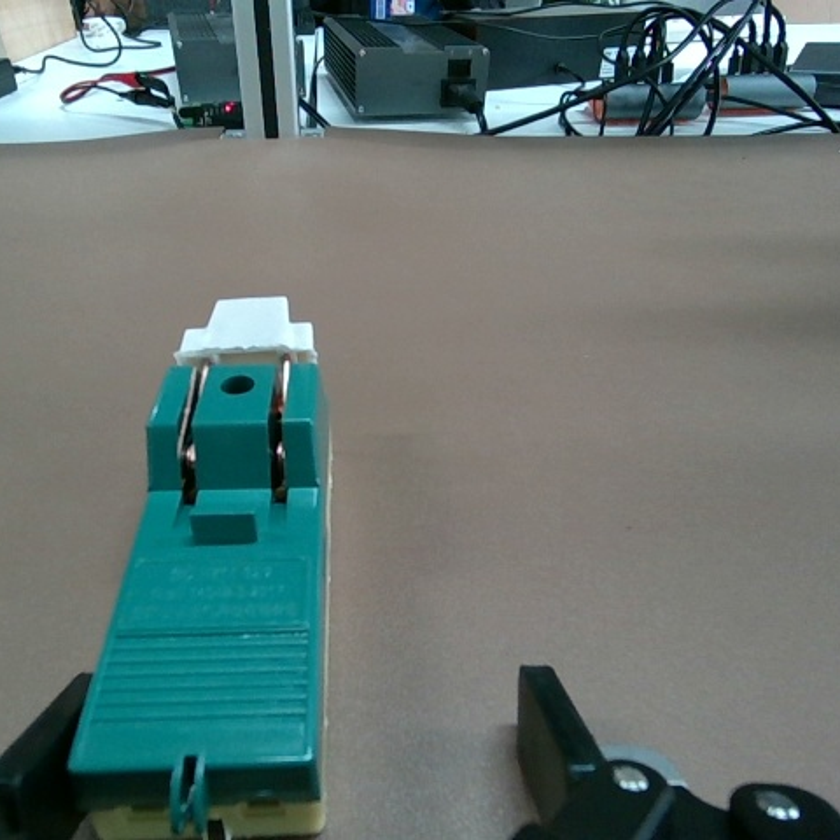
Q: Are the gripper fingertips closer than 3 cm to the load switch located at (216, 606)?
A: no
